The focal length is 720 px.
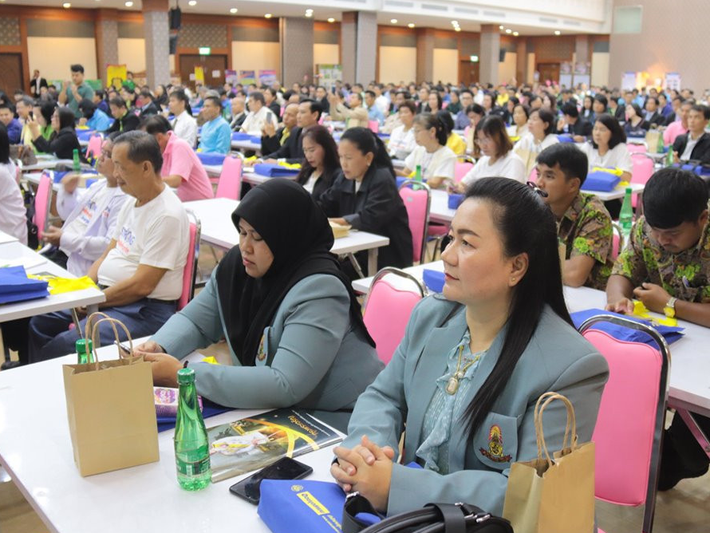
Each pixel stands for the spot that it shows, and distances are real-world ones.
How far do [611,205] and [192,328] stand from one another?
4.32 m

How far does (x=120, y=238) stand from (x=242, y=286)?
1.42 meters

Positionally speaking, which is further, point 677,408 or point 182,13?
point 182,13

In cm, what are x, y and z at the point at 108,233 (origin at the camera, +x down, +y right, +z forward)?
(-18, -131, 387)

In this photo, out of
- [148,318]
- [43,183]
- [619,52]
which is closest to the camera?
[148,318]

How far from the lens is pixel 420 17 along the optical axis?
23169 mm

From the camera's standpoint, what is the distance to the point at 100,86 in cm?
1899

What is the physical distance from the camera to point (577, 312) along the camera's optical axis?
2.61m

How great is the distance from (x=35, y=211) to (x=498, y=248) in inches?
181

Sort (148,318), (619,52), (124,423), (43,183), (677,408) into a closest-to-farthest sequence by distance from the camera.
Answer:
1. (124,423)
2. (677,408)
3. (148,318)
4. (43,183)
5. (619,52)

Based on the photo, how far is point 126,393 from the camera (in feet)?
5.07

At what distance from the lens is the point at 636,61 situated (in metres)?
28.1

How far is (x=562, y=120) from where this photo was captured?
42.0 ft

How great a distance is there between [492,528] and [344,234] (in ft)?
9.75

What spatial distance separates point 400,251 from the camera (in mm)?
4305

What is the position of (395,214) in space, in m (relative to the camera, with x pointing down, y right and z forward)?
(-0.31, 0.24, 4.23)

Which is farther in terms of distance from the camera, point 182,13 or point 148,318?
point 182,13

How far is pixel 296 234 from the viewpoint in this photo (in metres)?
2.08

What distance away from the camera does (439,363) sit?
5.39 ft

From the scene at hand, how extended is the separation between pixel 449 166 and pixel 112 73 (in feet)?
47.9

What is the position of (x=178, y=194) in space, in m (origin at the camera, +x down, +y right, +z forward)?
(-0.55, -1.36, 5.58)

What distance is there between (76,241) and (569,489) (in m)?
3.24

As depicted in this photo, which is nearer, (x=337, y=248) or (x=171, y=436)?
(x=171, y=436)
